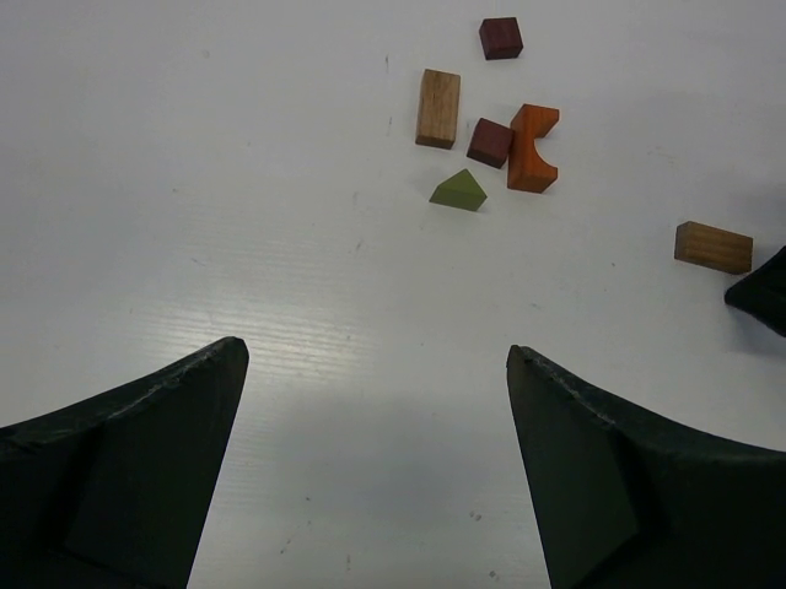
**Can you tell me if the olive-green triangle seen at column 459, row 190 is too wide for a gripper that opens to 15 millimeters? Write 1 for yes and 0 for no.**
1

**Considering only the image's vertical axis, to reach the olive-green triangle, which way does the dark brown cube seen at column 500, row 36 need to move?**
down

**Which way, up or down in the image, would the light brown rectangle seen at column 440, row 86 have to slide to end up at the olive-green triangle?**
down

**Is the width of the light brown rectangle too great for fingers that open to 10 millimeters? Write 1 for yes and 0 for no.**
1

